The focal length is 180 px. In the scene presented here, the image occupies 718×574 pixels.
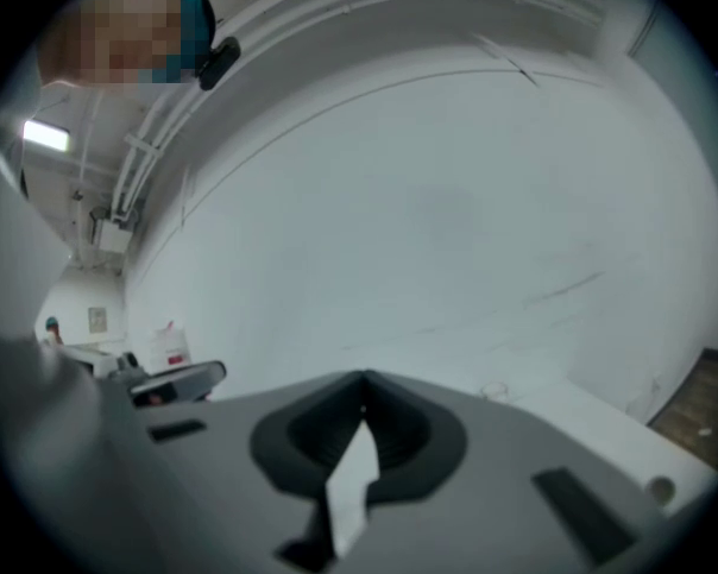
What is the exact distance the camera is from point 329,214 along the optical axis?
0.640 metres

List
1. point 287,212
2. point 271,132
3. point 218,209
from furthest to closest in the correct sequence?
point 218,209
point 271,132
point 287,212

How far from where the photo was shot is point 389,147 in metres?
0.575

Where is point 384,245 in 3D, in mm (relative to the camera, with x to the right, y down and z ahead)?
(84, -136, 572)

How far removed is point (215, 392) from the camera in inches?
34.11

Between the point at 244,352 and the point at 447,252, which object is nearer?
the point at 447,252

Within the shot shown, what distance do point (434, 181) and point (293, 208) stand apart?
56.2 cm

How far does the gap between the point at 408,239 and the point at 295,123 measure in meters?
0.909

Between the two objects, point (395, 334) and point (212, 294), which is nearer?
point (395, 334)

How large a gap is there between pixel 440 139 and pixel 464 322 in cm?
65.6

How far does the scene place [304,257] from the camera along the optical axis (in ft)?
2.187

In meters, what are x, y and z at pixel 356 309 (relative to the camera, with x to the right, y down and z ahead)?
(-0.010, 0.076, 0.595)

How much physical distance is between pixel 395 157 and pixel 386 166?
51mm

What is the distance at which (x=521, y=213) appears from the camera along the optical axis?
0.430m

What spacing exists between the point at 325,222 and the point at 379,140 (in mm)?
400

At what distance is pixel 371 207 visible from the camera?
59.0 centimetres

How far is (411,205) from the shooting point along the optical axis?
547mm

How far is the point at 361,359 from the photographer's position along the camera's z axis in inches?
22.82

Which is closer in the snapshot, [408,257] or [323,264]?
[408,257]

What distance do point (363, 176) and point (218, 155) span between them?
1.307 m

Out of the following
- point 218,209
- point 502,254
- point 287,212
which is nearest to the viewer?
point 502,254

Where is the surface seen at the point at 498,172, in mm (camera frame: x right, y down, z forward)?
(476, -390, 452)

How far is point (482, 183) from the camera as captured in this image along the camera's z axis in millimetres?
473
